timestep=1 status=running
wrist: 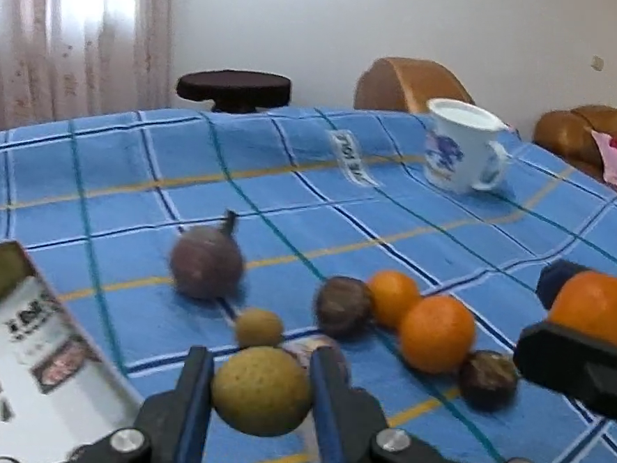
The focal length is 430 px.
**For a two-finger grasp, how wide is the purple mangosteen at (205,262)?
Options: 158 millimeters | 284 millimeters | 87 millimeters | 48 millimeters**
48 millimeters

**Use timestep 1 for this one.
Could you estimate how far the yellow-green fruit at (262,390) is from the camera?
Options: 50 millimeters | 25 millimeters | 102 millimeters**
102 millimeters

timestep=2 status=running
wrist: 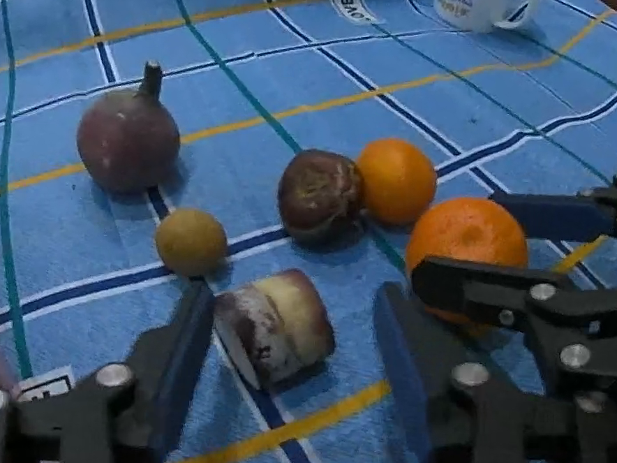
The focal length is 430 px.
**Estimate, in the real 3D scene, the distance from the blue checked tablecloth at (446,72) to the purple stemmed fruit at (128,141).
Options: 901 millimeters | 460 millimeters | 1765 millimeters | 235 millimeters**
235 millimeters

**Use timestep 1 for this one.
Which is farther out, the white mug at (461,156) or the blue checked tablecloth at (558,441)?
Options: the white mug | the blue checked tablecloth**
the white mug

